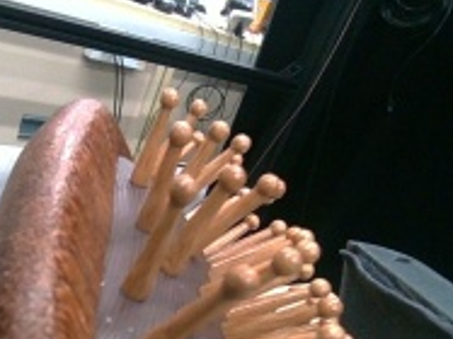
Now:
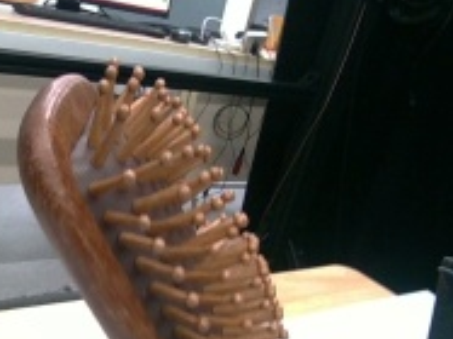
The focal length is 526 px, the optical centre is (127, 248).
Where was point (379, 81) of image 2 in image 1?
[360, 82]
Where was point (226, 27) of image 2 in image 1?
[206, 1]
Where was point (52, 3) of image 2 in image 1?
out of view
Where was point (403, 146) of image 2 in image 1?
[374, 152]
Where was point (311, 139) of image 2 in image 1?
[286, 133]
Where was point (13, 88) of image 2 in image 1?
out of view
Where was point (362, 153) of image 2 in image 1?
[333, 154]
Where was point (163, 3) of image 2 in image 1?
out of view
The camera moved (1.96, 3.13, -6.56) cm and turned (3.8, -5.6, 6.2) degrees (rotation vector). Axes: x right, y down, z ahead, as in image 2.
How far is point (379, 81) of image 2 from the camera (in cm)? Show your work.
In image 1: (360, 82)
Lens distortion: small
With the camera's turn undone = (360, 82) rotated by (-3.8, 5.6, -6.2) degrees = (400, 85)
Disparity in x = 400 − 379 = 21 px
Pixels from centre = 400 − 127 = 273 px
Depth = (focal length × move right − pixels from centre × move ahead) ÷ disparity = (526 × 1.96 − 273 × (-6.56)) ÷ 21 = (1030.96 − (-1790.88)) ÷ 21 = 2821.84 ÷ 21 = 134.4 cm
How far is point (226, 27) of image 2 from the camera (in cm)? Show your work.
In image 1: (206, 1)
Lens distortion: small
With the camera's turn undone = (206, 1) rotated by (-3.8, 5.6, -6.2) degrees = (231, 29)
Disparity in x = 231 − 226 = 5 px, too small to triangulate
Depth ≈ 176.0 cm
